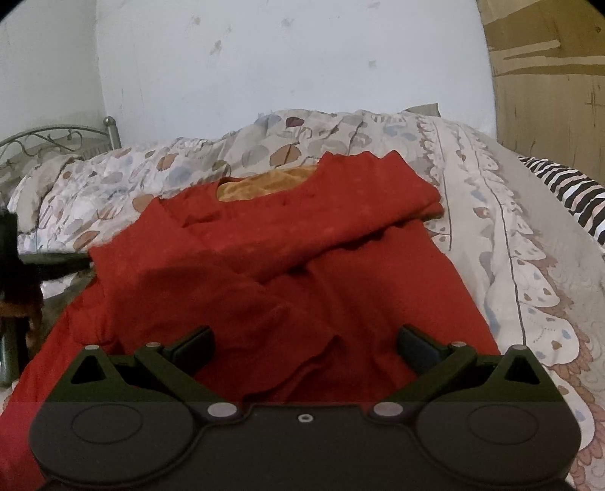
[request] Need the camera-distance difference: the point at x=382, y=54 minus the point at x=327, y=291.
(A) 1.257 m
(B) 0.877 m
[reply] B
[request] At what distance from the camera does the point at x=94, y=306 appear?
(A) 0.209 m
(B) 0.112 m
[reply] A
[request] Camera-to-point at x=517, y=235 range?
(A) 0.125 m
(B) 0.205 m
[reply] B
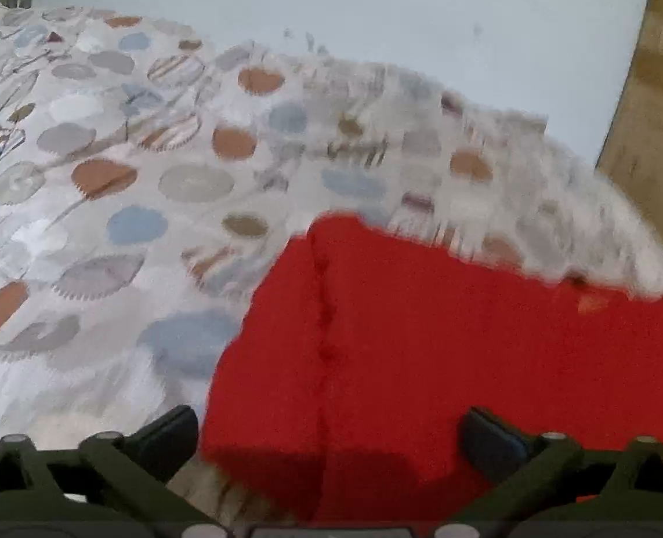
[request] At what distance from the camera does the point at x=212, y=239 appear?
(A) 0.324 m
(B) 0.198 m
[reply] A
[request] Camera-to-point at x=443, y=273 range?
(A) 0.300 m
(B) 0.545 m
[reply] A
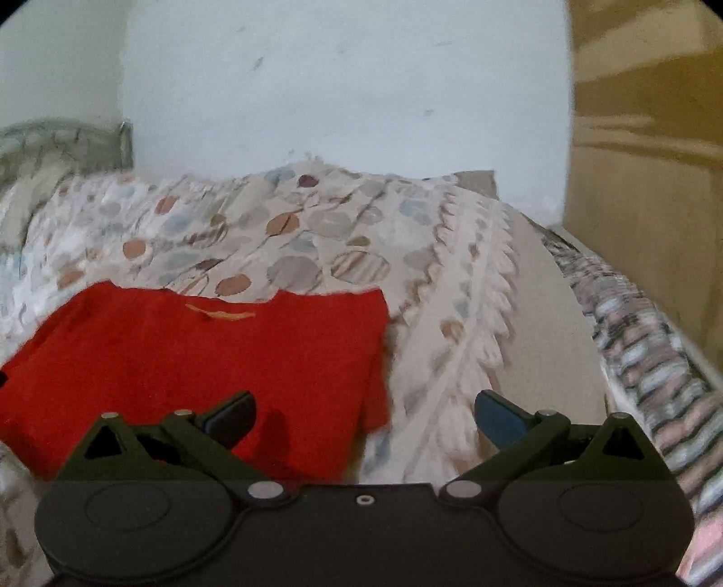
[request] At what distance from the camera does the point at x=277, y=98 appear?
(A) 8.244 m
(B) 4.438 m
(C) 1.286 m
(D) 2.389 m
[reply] C
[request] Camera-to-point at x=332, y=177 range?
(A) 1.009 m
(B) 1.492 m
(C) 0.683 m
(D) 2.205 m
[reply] C
